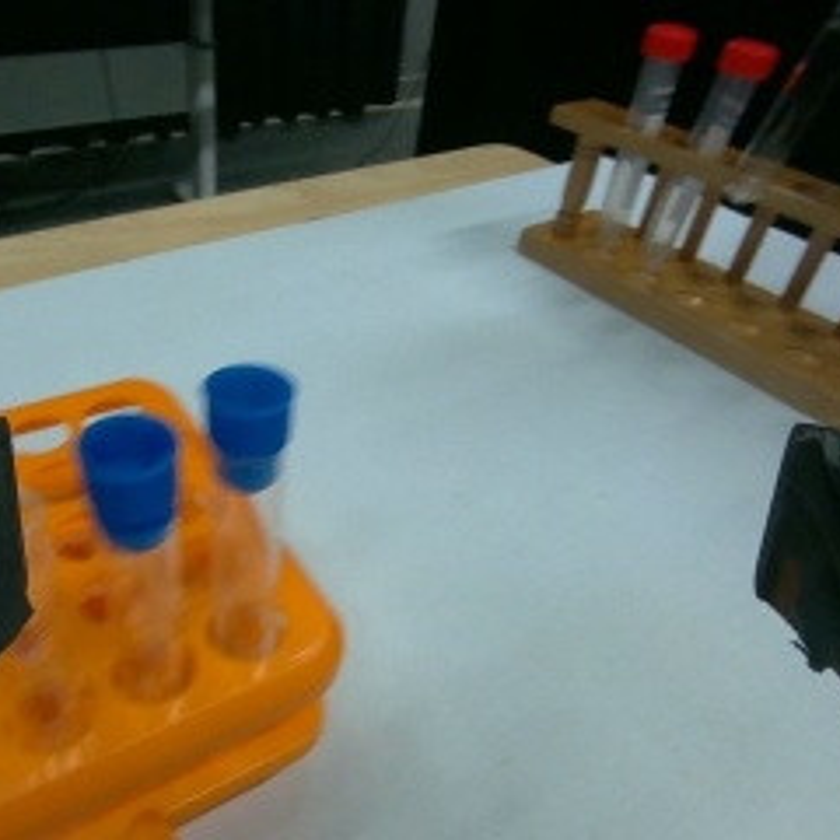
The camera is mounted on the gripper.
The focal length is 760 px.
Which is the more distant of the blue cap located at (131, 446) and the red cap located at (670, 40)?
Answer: The red cap
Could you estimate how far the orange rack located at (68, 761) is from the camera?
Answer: 14.9cm
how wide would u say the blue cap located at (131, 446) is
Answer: 1.3cm
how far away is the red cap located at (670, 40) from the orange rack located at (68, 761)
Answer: 37.5cm
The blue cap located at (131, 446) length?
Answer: 2.2cm
